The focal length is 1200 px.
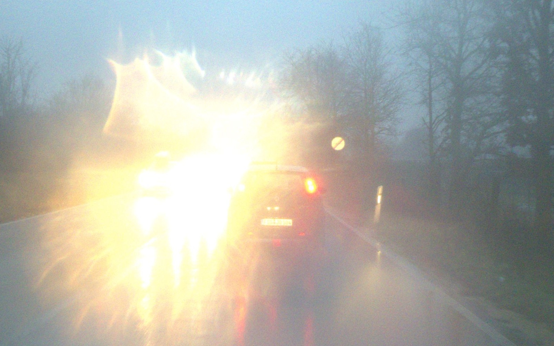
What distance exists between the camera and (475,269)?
16.5 metres

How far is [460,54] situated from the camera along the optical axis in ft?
125

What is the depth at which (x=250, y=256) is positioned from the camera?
19.2 meters

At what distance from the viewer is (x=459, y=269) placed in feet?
56.7

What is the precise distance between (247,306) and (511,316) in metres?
7.46

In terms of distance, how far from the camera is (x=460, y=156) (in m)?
39.8

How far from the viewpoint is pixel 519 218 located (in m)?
32.8

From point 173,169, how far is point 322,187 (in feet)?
102

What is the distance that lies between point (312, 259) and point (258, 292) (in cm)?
102

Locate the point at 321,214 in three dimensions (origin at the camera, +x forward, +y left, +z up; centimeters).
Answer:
(1927, -72, -66)

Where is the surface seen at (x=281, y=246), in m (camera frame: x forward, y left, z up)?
(19.19, -0.07, -1.17)

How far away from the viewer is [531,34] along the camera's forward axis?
27995 mm

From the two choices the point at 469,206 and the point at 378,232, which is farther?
the point at 469,206

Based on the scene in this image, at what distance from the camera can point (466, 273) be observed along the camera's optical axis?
53.0 feet

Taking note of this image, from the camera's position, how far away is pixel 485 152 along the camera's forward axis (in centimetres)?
3788

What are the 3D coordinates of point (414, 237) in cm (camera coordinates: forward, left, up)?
(2366, -272, -126)

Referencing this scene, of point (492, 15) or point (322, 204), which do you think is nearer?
point (322, 204)

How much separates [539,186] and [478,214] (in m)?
7.19

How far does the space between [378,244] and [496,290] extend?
15293 millimetres

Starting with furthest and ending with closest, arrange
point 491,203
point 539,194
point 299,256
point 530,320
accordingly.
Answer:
point 491,203 > point 539,194 > point 299,256 > point 530,320

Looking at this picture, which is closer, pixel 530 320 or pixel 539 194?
pixel 530 320

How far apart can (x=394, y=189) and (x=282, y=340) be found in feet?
34.9

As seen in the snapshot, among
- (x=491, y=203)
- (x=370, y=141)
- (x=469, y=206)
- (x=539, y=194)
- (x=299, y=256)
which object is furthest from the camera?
(x=370, y=141)
